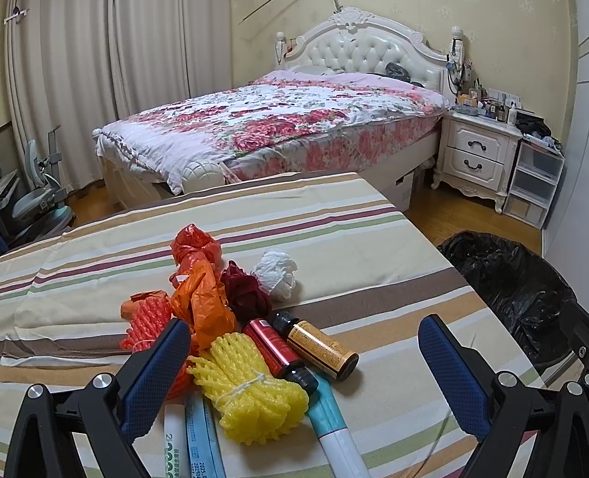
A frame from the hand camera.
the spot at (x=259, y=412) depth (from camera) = 13 cm
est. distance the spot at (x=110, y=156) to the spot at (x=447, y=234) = 184 cm
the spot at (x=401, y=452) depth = 13 cm
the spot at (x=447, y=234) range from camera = 134 cm
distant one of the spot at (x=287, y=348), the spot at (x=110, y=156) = The spot at (x=110, y=156)
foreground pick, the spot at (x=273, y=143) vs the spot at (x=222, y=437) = The spot at (x=222, y=437)
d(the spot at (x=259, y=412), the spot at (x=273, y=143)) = 67 cm
